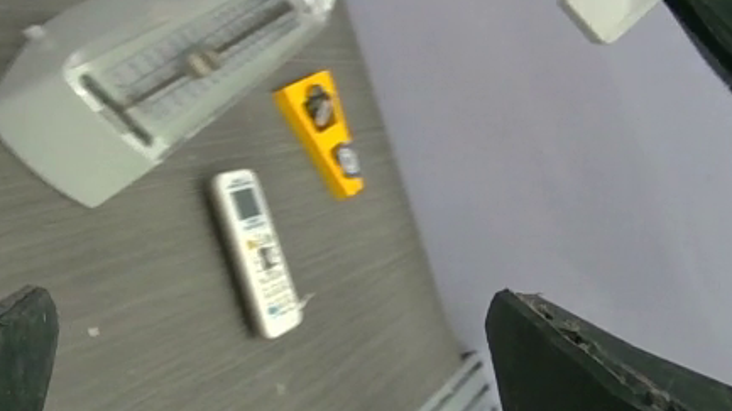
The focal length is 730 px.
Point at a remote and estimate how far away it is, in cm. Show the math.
Position in the image: (247, 225)
Endpoints: (228, 171), (282, 333)
Size in the image = √((282 - 228)² + (333 - 171)²) = 171 px
Real size ≈ 13.1 cm
Distance = focal length × real size / size in the image = 730 × 13.1 / 171 = 55.9 cm
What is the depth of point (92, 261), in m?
0.458
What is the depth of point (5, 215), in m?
0.416
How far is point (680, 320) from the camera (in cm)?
78.7
